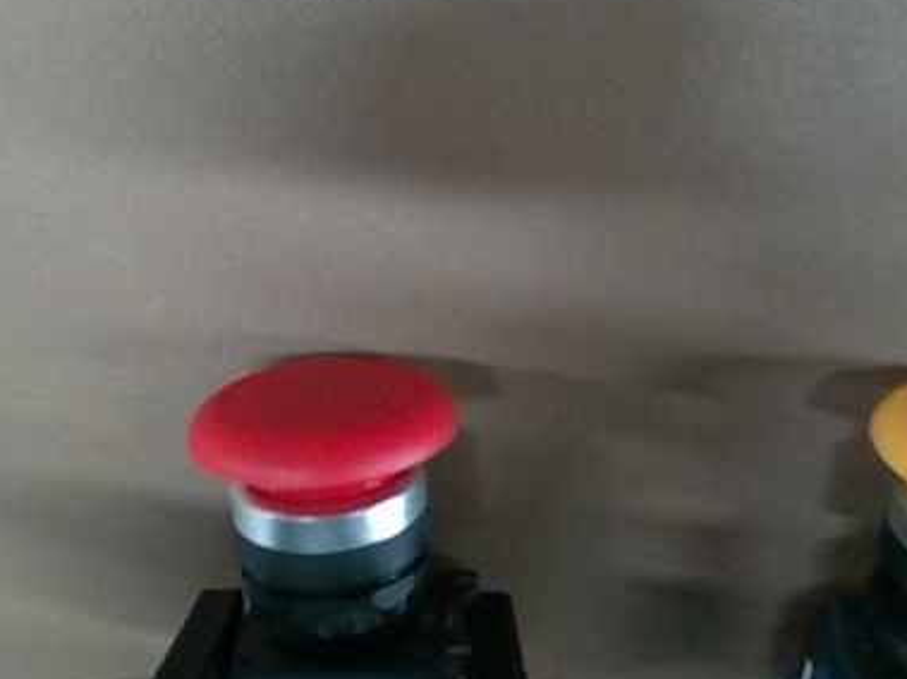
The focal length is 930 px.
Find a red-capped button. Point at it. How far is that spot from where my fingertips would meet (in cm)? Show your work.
Where the fingertips would meet: at (359, 648), depth ~ 16.4 cm
Red-capped button: at (314, 433), depth ~ 12.6 cm
Ahead = object depth - fingertip depth = 12.6 - 16.4 = -3.8 cm
Right of the fingertips ~ -0.4 cm
Down from the fingertips ~ -4.3 cm
Total distance = sqrt(ahead**2 + right**2 + down**2) = sqrt((-3.8)**2 + (-0.4)**2 + (-4.3)**2) = 5.8 cm
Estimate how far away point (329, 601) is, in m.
0.132
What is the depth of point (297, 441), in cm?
12.5
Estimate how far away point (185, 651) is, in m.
0.136
